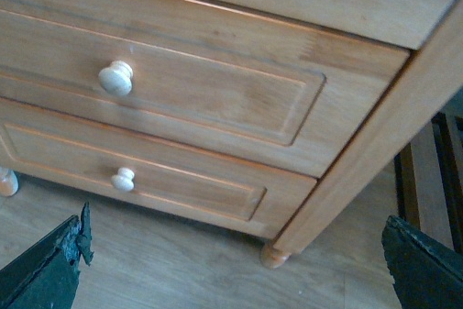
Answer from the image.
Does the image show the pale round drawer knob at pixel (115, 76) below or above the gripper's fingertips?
above
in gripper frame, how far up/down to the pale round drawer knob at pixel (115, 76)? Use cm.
down: 2.1 cm
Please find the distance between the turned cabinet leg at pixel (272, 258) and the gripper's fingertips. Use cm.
about 43.6 cm
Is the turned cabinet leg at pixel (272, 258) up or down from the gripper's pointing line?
down
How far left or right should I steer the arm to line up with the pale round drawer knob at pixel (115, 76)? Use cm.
left: 6.7 cm
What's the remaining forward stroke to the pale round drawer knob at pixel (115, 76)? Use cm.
about 17.5 cm
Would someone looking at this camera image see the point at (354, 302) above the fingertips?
no
